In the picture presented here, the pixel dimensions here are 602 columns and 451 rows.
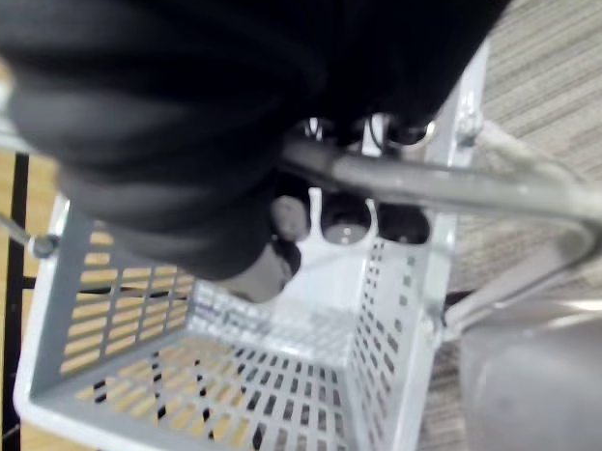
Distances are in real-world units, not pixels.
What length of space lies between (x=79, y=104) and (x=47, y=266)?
22.4cm

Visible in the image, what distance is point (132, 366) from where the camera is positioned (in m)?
0.262

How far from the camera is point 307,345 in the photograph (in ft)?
1.198

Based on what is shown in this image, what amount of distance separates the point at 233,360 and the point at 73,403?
0.152 metres

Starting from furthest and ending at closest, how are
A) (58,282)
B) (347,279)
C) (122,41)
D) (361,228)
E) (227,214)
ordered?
(347,279) → (58,282) → (361,228) → (227,214) → (122,41)

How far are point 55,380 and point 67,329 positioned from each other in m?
0.039

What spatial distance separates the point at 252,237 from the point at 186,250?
17mm

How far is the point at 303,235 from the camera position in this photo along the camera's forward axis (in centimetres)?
9.9

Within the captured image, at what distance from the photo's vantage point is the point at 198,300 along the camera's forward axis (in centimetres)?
38.0

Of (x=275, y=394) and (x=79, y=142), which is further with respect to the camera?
(x=275, y=394)

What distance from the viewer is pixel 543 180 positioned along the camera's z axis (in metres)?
0.063

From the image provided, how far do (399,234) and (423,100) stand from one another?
0.149 feet

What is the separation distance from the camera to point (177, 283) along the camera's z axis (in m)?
0.349

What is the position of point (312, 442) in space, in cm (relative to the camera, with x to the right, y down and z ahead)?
(0.9, 17.5, 22.7)

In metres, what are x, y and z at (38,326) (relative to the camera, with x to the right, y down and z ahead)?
(-0.188, 0.073, 0.199)

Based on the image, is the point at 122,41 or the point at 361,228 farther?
the point at 361,228

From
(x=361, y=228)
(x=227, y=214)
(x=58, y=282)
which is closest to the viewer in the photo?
(x=227, y=214)

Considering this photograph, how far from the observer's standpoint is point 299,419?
24.6cm

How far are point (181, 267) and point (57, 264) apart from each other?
0.196 metres

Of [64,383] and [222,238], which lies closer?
[222,238]

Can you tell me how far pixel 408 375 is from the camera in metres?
0.169

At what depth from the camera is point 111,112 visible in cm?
4.3

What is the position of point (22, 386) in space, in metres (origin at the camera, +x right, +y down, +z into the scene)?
(-0.197, 0.114, 0.193)
